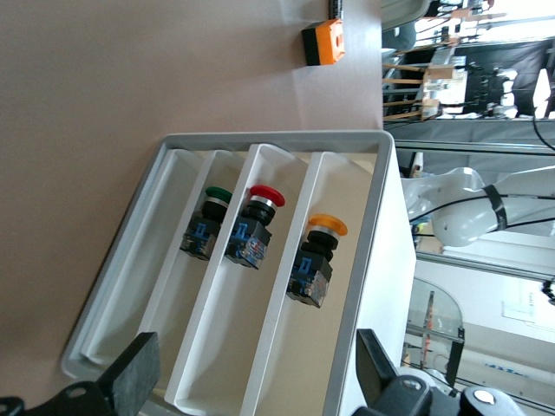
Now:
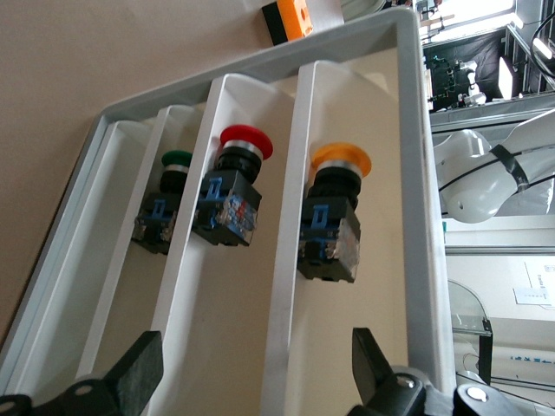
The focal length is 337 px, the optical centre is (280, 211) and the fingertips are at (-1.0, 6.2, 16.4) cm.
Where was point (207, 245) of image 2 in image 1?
[231, 265]
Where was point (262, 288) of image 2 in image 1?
[263, 297]
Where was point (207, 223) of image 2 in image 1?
[234, 254]
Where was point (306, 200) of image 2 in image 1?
[299, 251]
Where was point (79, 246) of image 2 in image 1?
[141, 240]
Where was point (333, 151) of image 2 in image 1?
[323, 219]
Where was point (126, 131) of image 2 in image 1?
[180, 156]
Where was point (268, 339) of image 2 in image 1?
[260, 336]
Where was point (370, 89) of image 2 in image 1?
[359, 172]
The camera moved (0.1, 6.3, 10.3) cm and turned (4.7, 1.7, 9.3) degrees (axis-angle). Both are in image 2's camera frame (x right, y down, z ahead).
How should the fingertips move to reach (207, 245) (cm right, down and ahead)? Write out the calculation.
In image 1: (231, 265)
Lens distortion: small
With the camera's turn undone = (231, 265) rotated by (-4.7, -1.7, -9.3) degrees = (232, 302)
Shift in y = 302 − 245 = 57 px
Pixels from centre = 302 − 211 = 91 px
Depth = (focal length × move down − pixels from centre × move ahead) / shift = (337 × 6.3 − 91 × 10.3) / 57 = (2123.1 − 937.3) / 57 = 1185.8 / 57 = 20.8 cm
Right of the camera = (x − centre x) × depth / focal length = (207 − 280) × 20.8 / 337 = -4.5 cm
Down from the camera = (y − centre y) × depth / focal length = (245 − 211) × 20.8 / 337 = 2.1 cm
From the fingertips = (right, down, depth) − fingertips = (-4.5, 2.1, 20.8) − (-1.0, 6.2, 16.4) = (-3.5, -4.1, 4.4) cm
Between the fingers? no
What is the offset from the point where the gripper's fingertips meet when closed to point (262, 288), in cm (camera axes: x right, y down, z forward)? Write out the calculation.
In image 1: (263, 297)
Lens distortion: small
With the camera's turn undone = (263, 297) rotated by (-4.7, -1.7, -9.3) degrees = (269, 330)
Shift in y = 330 − 288 = 42 px
Pixels from centre = 330 − 211 = 119 px
Depth = (focal length × move down − pixels from centre × move ahead) / shift = (337 × 6.3 − 119 × 10.3) / 42 = (2123.1 − 1225.7) / 42 = 897.4 / 42 = 21.4 cm
Right of the camera = (x − centre x) × depth / focal length = (262 − 280) × 21.4 / 337 = -1.1 cm
Down from the camera = (y − centre y) × depth / focal length = (288 − 211) × 21.4 / 337 = 4.9 cm
From the fingertips = (right, down, depth) − fingertips = (-1.1, 4.9, 21.4) − (-1.0, 6.2, 16.4) = (-0.1, -1.3, 5.0) cm
Between the fingers? no
